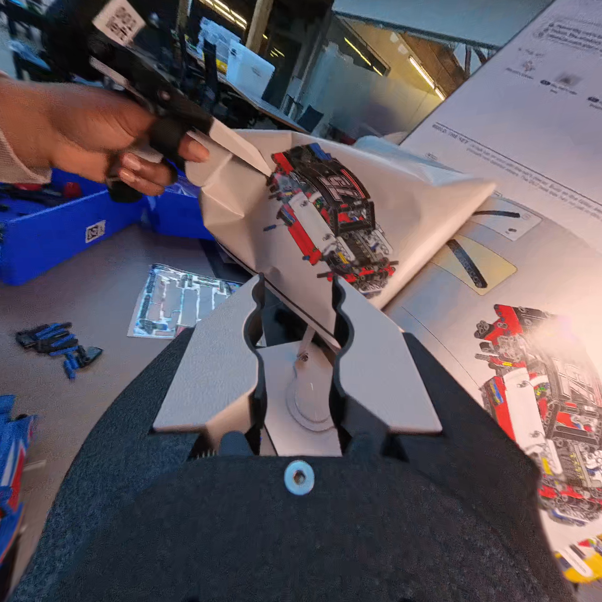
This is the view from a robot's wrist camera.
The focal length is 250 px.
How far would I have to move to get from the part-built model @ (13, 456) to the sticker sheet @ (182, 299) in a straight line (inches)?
10.5 inches.
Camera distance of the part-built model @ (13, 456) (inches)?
7.5 inches.
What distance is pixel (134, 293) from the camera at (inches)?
15.5 inches.
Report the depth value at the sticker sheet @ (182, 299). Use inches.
16.9 inches.
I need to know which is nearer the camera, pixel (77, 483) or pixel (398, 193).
Pixel (77, 483).
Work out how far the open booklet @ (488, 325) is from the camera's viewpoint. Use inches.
8.2 inches.
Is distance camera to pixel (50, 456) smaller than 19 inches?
Yes.
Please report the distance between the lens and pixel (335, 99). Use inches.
184.7 inches.
